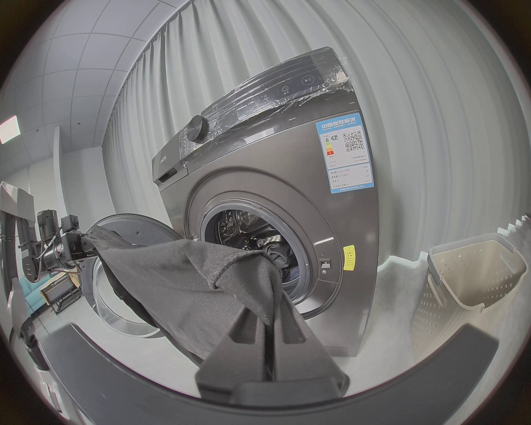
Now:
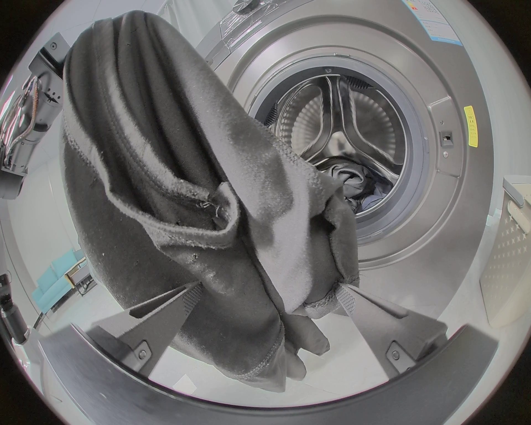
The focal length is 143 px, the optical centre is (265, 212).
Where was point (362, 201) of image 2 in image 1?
[288, 272]
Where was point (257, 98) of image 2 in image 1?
[206, 215]
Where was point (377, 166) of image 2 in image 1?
hidden
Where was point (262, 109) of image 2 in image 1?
[210, 221]
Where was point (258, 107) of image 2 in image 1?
[207, 221]
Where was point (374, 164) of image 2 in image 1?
hidden
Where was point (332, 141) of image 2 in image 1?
hidden
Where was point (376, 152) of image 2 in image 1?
hidden
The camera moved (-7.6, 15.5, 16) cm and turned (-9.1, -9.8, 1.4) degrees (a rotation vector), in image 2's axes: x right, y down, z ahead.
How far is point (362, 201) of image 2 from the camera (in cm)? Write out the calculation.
In image 1: (288, 272)
Lens distortion: too large to triangulate
Estimated depth ~ 31.1 cm
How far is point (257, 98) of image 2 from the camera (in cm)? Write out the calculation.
In image 1: (206, 215)
Lens distortion: too large to triangulate
Estimated depth ~ 21.6 cm
